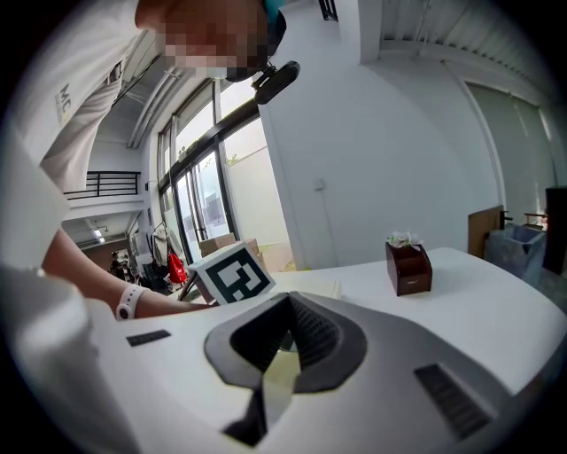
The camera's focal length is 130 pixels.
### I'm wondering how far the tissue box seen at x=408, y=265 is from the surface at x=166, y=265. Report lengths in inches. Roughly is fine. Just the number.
131

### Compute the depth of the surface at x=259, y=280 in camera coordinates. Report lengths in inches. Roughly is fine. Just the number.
5

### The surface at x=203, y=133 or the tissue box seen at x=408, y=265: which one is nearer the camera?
tissue box seen at x=408, y=265

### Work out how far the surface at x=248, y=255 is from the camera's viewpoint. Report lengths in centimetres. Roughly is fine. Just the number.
15

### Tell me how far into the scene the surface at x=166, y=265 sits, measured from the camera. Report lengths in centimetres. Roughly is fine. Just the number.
206

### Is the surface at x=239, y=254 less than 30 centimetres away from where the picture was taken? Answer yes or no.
Yes

